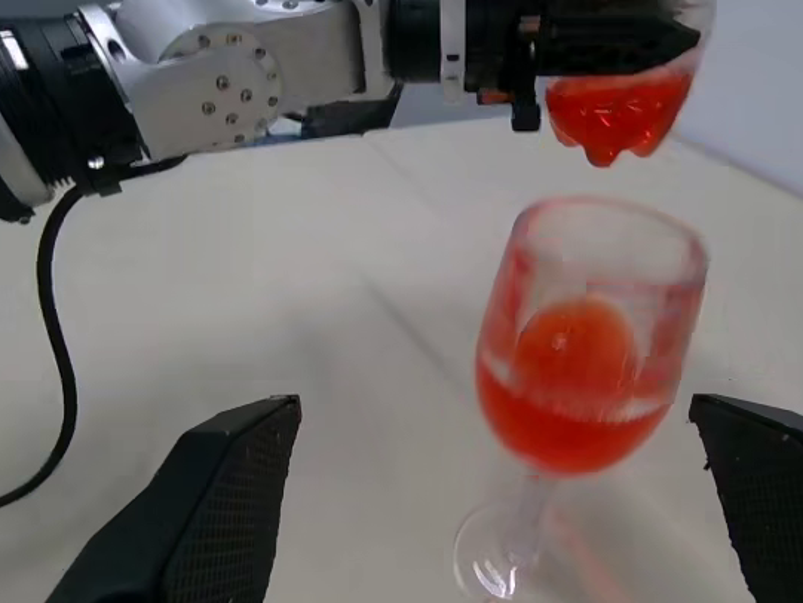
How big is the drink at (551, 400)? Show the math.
Physical span ≈ 5.2 cm
Edge pixels: (494, 429), (638, 357)
Span in pixels = √((638 - 494)² + (429 - 357)²) = 161 px
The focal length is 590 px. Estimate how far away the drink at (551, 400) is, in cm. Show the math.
Distance from the camera = focal length × physical span / span in pixels = 590 × 5.2 / 161 = 19.1 cm
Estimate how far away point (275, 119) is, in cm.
25.3
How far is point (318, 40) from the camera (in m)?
0.24
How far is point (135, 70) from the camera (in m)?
0.22
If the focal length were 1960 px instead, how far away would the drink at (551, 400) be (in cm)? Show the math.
Distance from the camera = focal length × physical span / span in pixels = 1960 × 5.2 / 161 = 63.3 cm
